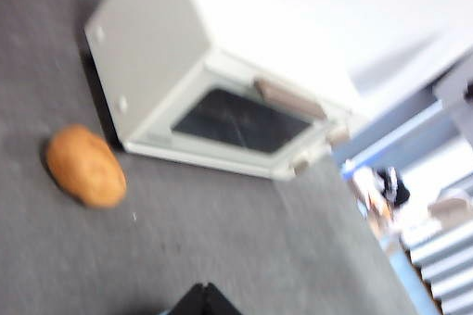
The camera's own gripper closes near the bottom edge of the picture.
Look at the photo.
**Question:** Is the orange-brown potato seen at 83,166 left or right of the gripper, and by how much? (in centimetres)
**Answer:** That's 12.1 centimetres to the left.

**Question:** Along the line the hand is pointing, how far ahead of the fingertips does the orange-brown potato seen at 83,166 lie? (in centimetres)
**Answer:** Around 30.8 centimetres to go.

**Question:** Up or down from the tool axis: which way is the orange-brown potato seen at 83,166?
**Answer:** The gripper should go down.

